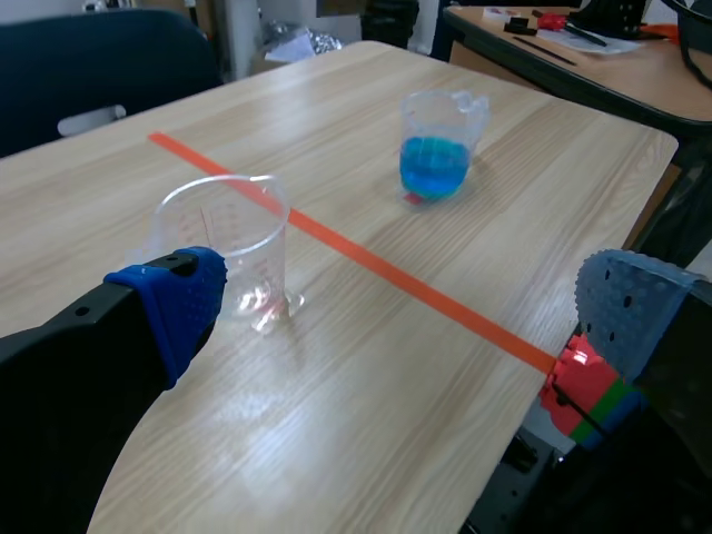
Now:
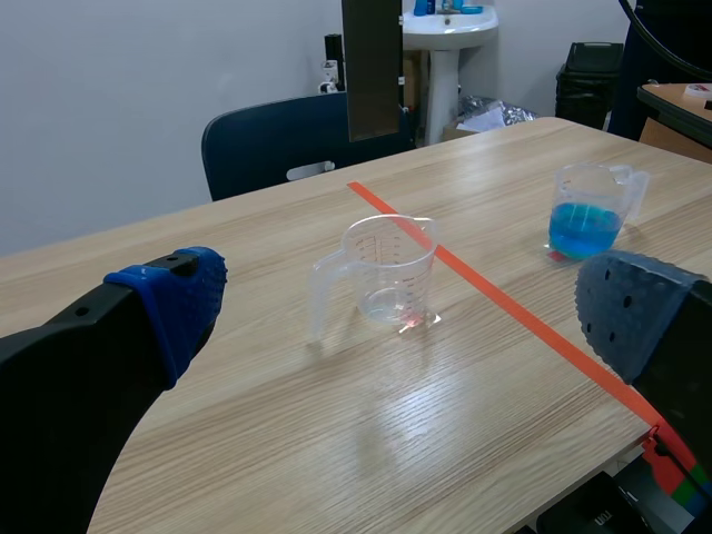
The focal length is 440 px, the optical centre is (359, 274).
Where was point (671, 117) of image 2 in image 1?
[476, 40]
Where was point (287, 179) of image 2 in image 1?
[60, 135]
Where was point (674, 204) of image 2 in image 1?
[504, 128]
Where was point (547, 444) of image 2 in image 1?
[459, 428]
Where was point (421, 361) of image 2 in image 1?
[294, 361]
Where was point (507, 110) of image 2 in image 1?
[315, 37]
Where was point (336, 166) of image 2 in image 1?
[128, 112]
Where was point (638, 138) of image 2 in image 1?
[449, 62]
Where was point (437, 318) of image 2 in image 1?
[302, 300]
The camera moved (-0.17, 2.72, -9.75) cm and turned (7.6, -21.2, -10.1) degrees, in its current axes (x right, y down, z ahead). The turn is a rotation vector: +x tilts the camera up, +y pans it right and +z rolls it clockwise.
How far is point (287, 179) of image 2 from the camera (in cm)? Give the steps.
Match in image 1: (60, 135)
Lens distortion: small
Corrected for the turn = (60, 135) rotated by (-7.6, 21.2, 10.1) degrees = (281, 184)
Shift in x = 281 − 287 = -6 px, too small to triangulate
Depth by eye ≈ 91.7 cm
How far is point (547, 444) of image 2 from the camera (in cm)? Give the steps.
Match in image 1: (459, 428)
Lens distortion: small
Corrected for the turn = (459, 428) rotated by (-7.6, 21.2, 10.1) degrees = (625, 566)
Shift in y = 566 − 444 = 122 px
Pixels from centre = 566 − 274 = 292 px
Depth = (focal length × move down − pixels from centre × move ahead) / shift = (440 × 2.72 − 292 × (-9.75)) / 122 = (1196.8 − (-2847)) / 122 = 4043.8 / 122 = 33.1 cm
